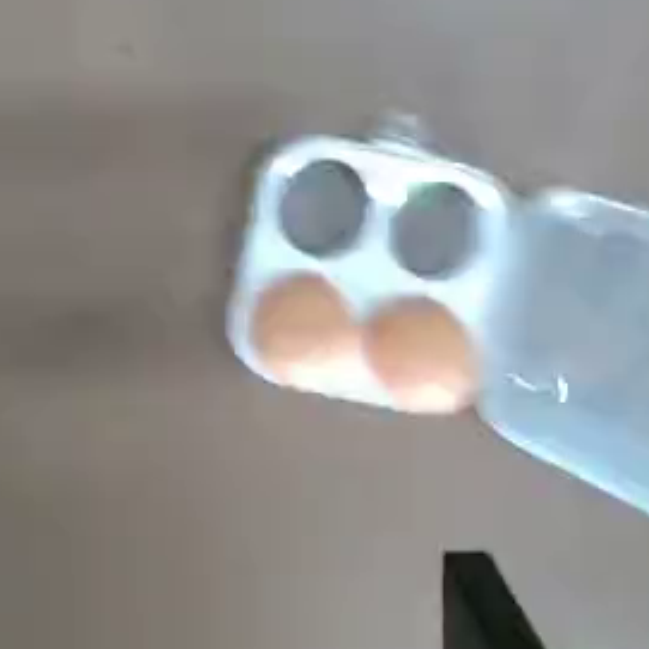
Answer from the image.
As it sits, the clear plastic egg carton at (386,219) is 28 millimetres tall.
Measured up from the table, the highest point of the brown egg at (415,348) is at 45 millimetres.
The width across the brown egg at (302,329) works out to 40 millimetres.
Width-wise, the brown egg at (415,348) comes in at 39 millimetres.
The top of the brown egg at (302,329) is 44 millimetres above the table.
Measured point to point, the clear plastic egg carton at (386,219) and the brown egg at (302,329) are 57 millimetres apart.
